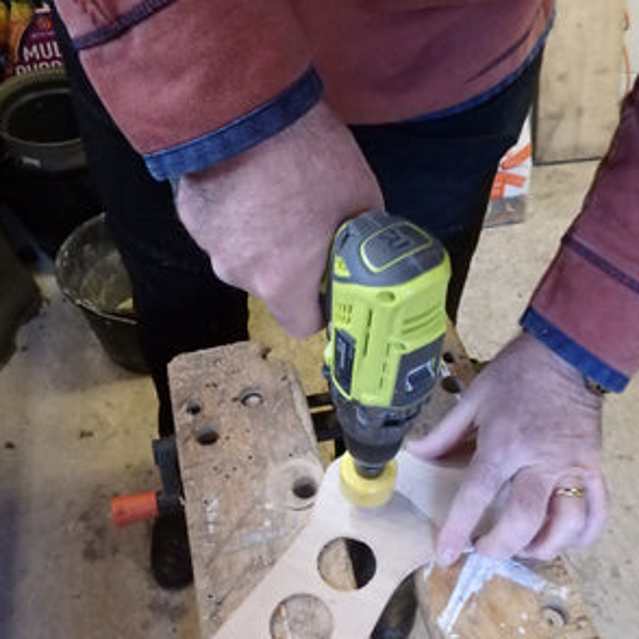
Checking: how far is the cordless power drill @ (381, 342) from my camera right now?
0.611m
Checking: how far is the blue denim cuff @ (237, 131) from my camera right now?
0.572m
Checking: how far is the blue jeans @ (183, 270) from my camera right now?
0.951m
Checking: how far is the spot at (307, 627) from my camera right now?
0.755m
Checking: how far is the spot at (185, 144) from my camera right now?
0.577m
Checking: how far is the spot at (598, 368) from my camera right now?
0.734m
